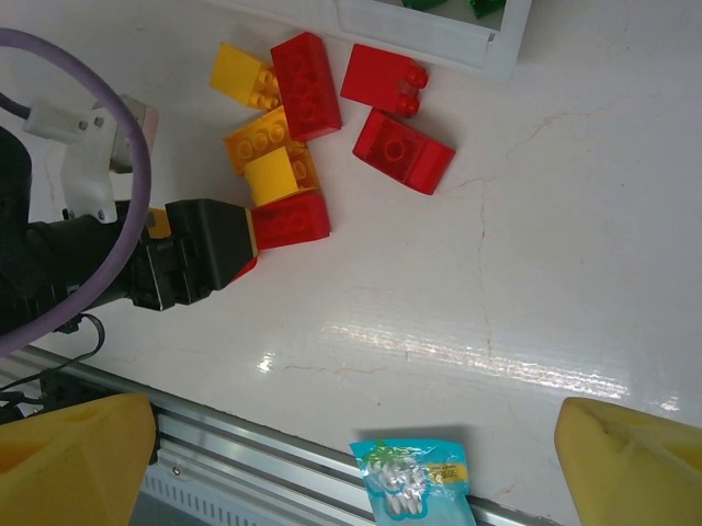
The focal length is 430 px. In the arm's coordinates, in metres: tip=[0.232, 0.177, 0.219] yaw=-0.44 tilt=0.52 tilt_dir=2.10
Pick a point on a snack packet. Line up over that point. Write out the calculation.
Snack packet: at (415, 479)
Spot straight below the gripper: (490, 263)
Offset right in the image ≈ -0.042 m
Offset up in the image ≈ -0.164 m
Image right, in the arm's axes = (cos(yaw), sin(yaw)) = (cos(-0.44), sin(-0.44)) = (0.905, -0.426)
Image up, in the arm's axes = (-sin(yaw), cos(yaw)) = (0.426, 0.905)
Move = offset right × image right + offset up × image up = -0.042 × (0.905, -0.426) + (-0.164) × (0.426, 0.905) = (-0.108, -0.131) m
Goal = tip + move = (0.232, 0.177) + (-0.108, -0.131) = (0.124, 0.046) m
Length of the move = √((-0.108)² + (-0.131)²) = 0.170 m
Already lined up (within 0.02 m)? 0.170 ≥ 0.02, so no
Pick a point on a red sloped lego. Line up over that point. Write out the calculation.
Red sloped lego: at (301, 63)
Spot straight below the gripper: (490, 263)
Offset right in the image ≈ -0.125 m
Offset up in the image ≈ 0.130 m
Image right, in the arm's axes = (cos(yaw), sin(yaw)) = (cos(-0.44), sin(-0.44)) = (0.905, -0.426)
Image up, in the arm's axes = (-sin(yaw), cos(yaw)) = (0.426, 0.905)
Move = offset right × image right + offset up × image up = -0.125 × (0.905, -0.426) + 0.130 × (0.426, 0.905) = (-0.058, 0.171) m
Goal = tip + move = (0.232, 0.177) + (-0.058, 0.171) = (0.174, 0.348) m
Length of the move = √((-0.058)² + 0.171²) = 0.181 m
Already lined up (within 0.02 m)? 0.181 ≥ 0.02, so no
